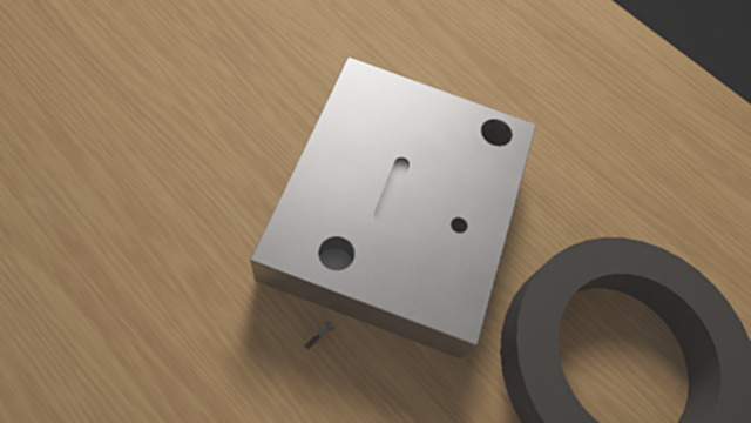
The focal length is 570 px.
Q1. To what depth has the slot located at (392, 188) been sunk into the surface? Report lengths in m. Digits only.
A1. 0.003

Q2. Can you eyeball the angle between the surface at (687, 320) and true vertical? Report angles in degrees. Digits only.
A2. 0

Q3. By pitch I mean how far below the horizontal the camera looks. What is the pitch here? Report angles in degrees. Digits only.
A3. 64

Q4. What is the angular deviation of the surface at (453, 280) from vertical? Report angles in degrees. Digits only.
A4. 90

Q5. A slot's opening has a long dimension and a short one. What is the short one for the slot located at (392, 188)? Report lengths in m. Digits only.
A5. 0.008

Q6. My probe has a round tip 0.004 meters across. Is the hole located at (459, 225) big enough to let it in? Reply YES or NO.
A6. YES

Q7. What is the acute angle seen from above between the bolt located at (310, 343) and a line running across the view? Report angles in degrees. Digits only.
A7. 46

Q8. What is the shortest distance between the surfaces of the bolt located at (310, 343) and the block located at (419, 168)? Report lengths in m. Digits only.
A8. 0.006

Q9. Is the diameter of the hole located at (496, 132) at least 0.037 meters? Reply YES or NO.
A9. NO

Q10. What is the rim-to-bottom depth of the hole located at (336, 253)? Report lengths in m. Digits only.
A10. 0.015

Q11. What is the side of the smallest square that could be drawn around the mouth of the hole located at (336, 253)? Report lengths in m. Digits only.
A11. 0.017

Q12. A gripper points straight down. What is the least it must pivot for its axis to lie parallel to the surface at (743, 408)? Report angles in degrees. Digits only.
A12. 90

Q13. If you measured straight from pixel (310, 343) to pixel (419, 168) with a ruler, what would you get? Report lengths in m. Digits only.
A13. 0.098

